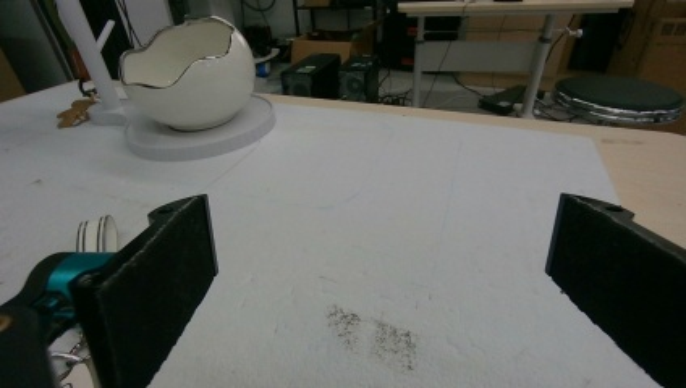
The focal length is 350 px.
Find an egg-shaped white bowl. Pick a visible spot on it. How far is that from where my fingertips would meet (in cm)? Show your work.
Where the fingertips would meet: at (370, 213), depth ≈ 11.2 cm
Egg-shaped white bowl: at (186, 76), depth ≈ 32.2 cm
Ahead = object depth - fingertip depth = 32.2 - 11.2 = 21.0 cm
Right of the fingertips ≈ -15.2 cm
Down from the fingertips ≈ -11.4 cm
Distance = √(ahead² + right² + down²) = √(21.0² + (-15.2)² + (-11.4)²) = 28.3 cm
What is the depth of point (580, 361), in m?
0.166
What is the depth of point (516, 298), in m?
0.198
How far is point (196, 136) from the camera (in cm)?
36.7
